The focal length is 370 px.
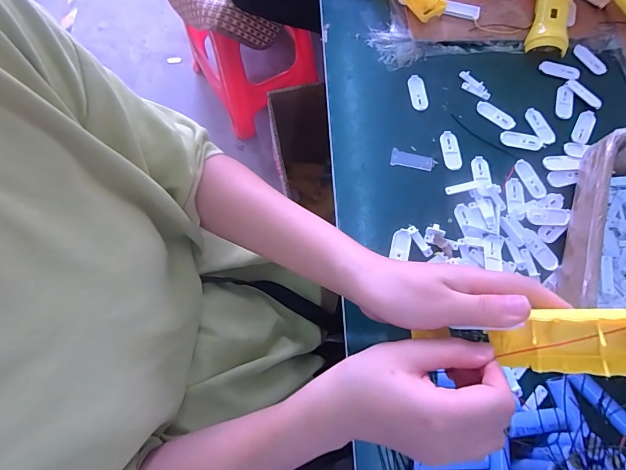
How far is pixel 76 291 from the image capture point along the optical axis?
23.9 centimetres

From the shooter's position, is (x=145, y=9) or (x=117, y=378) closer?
(x=117, y=378)

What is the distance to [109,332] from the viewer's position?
0.861 ft

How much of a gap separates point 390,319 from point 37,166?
0.233 metres

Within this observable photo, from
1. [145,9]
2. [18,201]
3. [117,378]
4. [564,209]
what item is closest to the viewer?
[18,201]

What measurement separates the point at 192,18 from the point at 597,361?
1.033 m

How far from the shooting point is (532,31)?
0.456 metres

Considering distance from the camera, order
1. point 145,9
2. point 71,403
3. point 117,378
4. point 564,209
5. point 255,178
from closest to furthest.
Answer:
point 71,403, point 117,378, point 255,178, point 564,209, point 145,9

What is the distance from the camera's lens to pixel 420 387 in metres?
0.227

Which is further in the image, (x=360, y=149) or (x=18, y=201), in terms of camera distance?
(x=360, y=149)

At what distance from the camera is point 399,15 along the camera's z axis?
0.480 m

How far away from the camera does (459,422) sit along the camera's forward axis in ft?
0.706

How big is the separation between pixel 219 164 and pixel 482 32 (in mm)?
389

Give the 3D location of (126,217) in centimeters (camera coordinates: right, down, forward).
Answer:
(-13.3, -1.4, 27.7)

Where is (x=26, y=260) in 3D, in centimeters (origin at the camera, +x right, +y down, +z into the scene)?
(-15.2, 1.3, 21.0)

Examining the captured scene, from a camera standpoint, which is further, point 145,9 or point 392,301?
point 145,9

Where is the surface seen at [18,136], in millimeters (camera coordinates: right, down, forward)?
(-155, -53, 204)

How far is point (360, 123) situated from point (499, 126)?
0.561ft

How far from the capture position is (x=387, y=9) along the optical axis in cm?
48.8

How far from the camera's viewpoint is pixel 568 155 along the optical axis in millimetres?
423

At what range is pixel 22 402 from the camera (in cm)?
20.1

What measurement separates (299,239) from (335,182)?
0.153 meters

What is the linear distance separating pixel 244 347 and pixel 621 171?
454 millimetres
